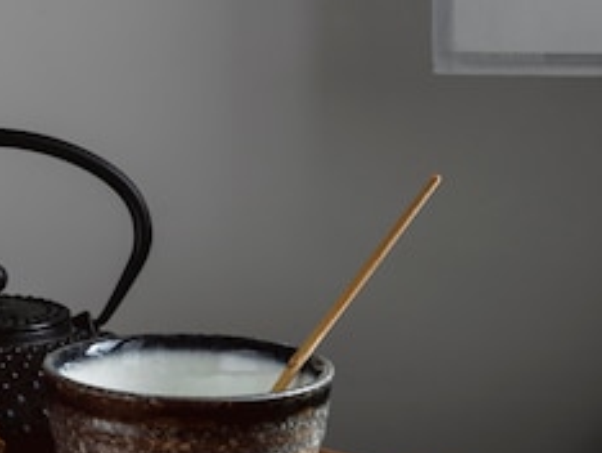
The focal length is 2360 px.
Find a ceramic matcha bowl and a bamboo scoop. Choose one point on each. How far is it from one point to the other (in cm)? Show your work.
Ceramic matcha bowl: pixel (183, 433), depth ≈ 91.5 cm
Bamboo scoop: pixel (353, 286), depth ≈ 97.0 cm
Offset in the image plane ≈ 8.7 cm
Depth offset = 97.0 − 91.5 = 5.5 cm
Total distance = √(offset in the image plane² + depth offset²) = √(8.7² + 5.5²) = 10.3 cm
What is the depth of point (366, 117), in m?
1.259
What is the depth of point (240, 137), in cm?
126.4
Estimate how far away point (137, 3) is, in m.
1.269
